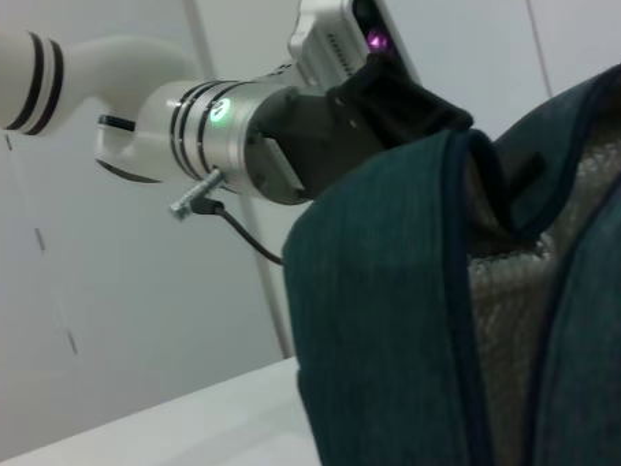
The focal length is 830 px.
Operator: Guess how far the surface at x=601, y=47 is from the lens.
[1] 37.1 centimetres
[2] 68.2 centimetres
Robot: 2
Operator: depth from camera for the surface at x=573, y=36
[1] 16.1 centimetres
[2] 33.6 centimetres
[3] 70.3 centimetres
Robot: 3
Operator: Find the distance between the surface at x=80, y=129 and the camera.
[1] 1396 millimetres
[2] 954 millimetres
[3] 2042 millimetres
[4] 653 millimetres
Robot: 1
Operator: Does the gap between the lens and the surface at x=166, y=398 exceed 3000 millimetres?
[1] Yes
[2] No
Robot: 2
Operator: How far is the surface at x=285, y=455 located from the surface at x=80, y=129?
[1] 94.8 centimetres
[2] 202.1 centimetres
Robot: 1
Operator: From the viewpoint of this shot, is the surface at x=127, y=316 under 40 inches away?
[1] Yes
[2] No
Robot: 2
